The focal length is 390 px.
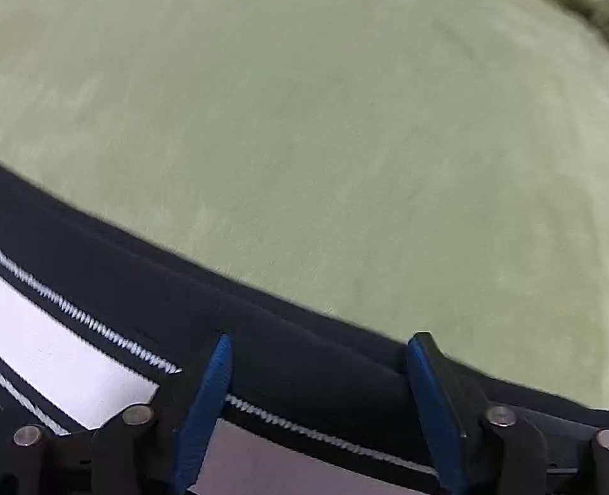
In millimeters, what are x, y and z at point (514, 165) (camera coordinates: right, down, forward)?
(119, -47, 196)

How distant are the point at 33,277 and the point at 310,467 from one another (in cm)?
13.1

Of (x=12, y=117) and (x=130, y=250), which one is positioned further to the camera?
(x=12, y=117)

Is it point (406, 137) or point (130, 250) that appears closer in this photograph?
point (130, 250)

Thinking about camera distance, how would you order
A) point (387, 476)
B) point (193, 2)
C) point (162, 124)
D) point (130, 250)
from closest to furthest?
point (387, 476), point (130, 250), point (162, 124), point (193, 2)

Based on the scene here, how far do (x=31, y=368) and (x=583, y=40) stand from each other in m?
0.537

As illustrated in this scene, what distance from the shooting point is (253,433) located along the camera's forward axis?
0.378ft

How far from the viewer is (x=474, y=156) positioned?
0.196 m

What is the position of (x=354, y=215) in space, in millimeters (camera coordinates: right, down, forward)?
(22, -14, 172)

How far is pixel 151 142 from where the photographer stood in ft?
0.609

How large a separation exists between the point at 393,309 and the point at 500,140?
13.1 centimetres

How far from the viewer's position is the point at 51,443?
0.228 ft

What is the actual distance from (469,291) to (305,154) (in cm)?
10.0

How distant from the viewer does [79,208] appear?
0.163 metres

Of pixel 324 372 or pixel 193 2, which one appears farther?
pixel 193 2

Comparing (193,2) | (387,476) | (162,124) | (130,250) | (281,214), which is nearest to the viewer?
(387,476)

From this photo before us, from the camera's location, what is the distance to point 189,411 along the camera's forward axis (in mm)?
80

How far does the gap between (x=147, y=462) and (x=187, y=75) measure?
213 mm

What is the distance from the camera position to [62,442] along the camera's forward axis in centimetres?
7.1

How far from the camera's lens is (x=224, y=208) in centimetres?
16.9

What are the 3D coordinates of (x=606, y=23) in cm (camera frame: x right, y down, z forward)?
(37.0, -27.7, 31.5)

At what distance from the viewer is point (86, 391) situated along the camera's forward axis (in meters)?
0.116

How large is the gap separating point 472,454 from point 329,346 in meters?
0.065
